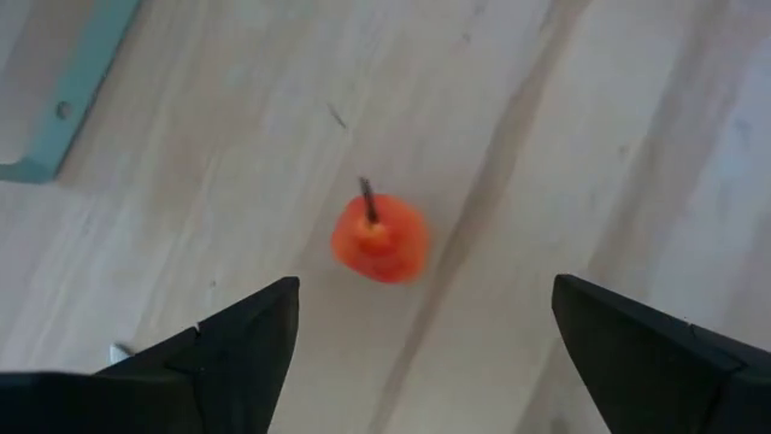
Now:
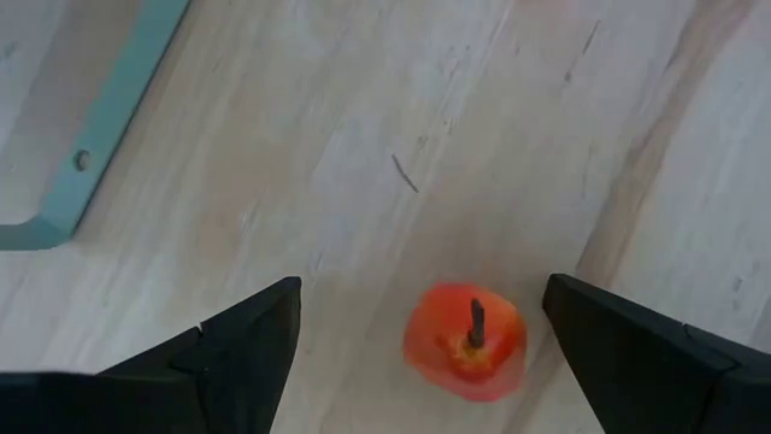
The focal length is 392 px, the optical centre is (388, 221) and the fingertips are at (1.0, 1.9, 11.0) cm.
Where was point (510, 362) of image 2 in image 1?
[407, 243]
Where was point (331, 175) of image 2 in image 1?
[276, 122]
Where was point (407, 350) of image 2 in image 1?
[333, 248]
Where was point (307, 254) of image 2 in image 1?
[257, 188]
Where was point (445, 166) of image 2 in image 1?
[367, 110]
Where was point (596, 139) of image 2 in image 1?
[488, 86]
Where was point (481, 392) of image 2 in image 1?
[387, 267]
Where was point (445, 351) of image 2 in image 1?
[356, 237]
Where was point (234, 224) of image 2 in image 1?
[196, 166]
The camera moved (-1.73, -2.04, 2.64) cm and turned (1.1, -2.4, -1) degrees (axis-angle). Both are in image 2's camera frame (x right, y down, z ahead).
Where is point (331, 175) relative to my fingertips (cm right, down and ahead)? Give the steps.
Same point in image 1: (276, 122)
Lens distortion: small
Without the rotation = (276, 122) rotated by (-1.1, 2.4, 1) degrees = (296, 129)
Shift in y = 129 - 175 = -46 px
Pixels from centre = 129 - 221 = -92 px
Depth = (focal length * move down - pixels from centre * move ahead) / shift = (392 * (-2.04) - (-92) * 2.64) / (-46) = (-799.68 - (-242.88)) / (-46) = -556.8 / (-46) = 12.1 cm
Right of the camera = (x - centre x) * depth / focal length = (331 - 388) * 12.1 / 392 = -1.8 cm
Down from the camera = (y - centre y) * depth / focal length = (175 - 221) * 12.1 / 392 = -1.4 cm
From the fingertips = (right, down, depth) - fingertips = (-1.8, -1.4, 12.1) - (1.0, 1.9, 11.0) = (-2.8, -3.3, 1.1) cm
Is that point where the fingertips would close? no
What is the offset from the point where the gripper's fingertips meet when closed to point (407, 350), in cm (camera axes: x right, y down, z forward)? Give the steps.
Same point in image 1: (333, 248)
Lens distortion: small
Without the rotation = (333, 248) rotated by (-1.1, 2.4, 1) degrees = (349, 255)
Shift in y = 255 - 350 = -95 px
Pixels from centre = 255 - 221 = 34 px
Depth = (focal length * move down - pixels from centre * move ahead) / shift = (392 * (-2.04) - 34 * 2.64) / (-95) = (-799.68 - 89.76) / (-95) = -889.44 / (-95) = 9.4 cm
Right of the camera = (x - centre x) * depth / focal length = (407 - 388) * 9.4 / 392 = 0.5 cm
Down from the camera = (y - centre y) * depth / focal length = (350 - 221) * 9.4 / 392 = 3.1 cm
From the fingertips = (right, down, depth) - fingertips = (0.5, 3.1, 9.4) - (1.0, 1.9, 11.0) = (-0.5, 1.2, -1.6) cm
Is that point where the fingertips would close? yes
